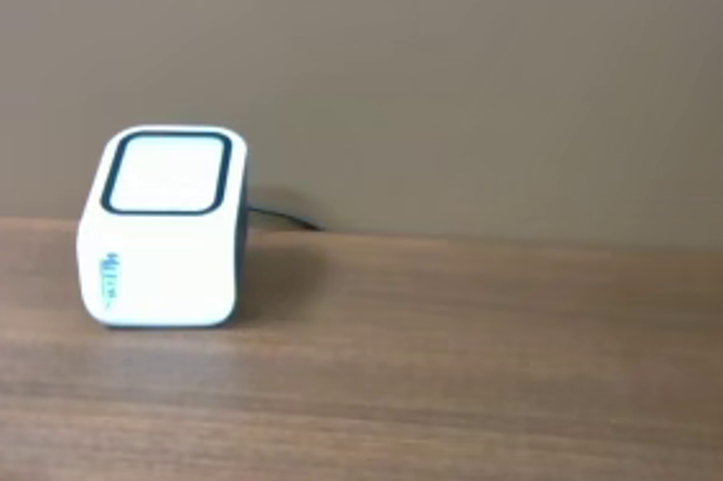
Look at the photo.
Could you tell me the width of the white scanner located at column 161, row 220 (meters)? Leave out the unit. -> 0.094
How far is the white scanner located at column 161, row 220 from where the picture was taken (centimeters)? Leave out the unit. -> 48.0
